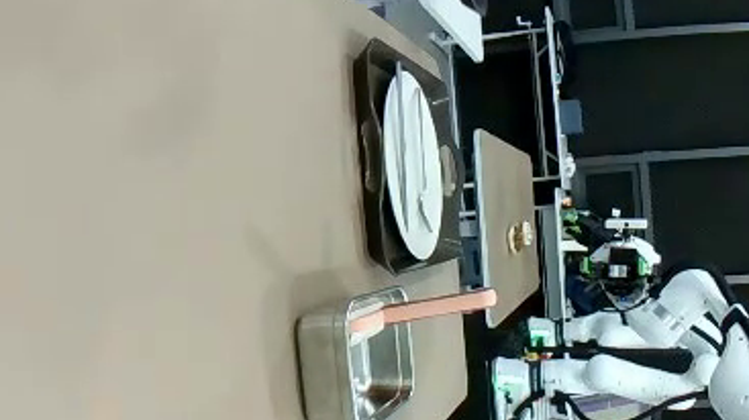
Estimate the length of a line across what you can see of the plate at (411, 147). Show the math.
Actual size ≈ 25.6 cm
Edges: (402, 70), (422, 260)
Size in the image = √((422 − 402)² + (260 − 70)²) = 191 px
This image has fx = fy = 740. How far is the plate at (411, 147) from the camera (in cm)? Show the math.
Depth = focal length × actual size ÷ size in the image = 740 × 25.6 ÷ 191 = 99.2 cm
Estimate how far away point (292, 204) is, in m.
0.663
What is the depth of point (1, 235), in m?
0.329
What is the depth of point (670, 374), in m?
2.233
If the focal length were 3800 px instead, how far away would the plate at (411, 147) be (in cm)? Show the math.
Depth = focal length × actual size ÷ size in the image = 3800 × 25.6 ÷ 191 = 509.3 cm
